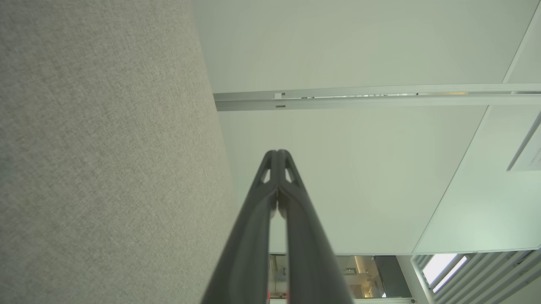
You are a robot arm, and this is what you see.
- Please identify which of the spot at (127, 185) and the spot at (453, 198) is nearest the camera.
[a] the spot at (453, 198)
[b] the spot at (127, 185)
- b
- What's the length of the vector from the spot at (77, 185) to the spot at (142, 93)?
[a] 39.6 cm
[b] 20.1 cm
[c] 10.2 cm
[d] 78.0 cm
- c
- Given the spot at (142, 93) and the spot at (68, 76), return the one closer to the camera.
[a] the spot at (68, 76)
[b] the spot at (142, 93)
- a
- If I'm looking through this camera, how far away is the spot at (77, 185)?
[a] 13.7 cm
[b] 20.6 cm
- a
- Which is farther from the spot the photo was taken from, the spot at (442, 221) or the spot at (282, 144)?
[a] the spot at (442, 221)
[b] the spot at (282, 144)
- a
- distance the spot at (282, 144) and the spot at (442, 221)
[a] 331.2 cm
[b] 172.7 cm
[c] 47.0 cm
[d] 90.1 cm
- d
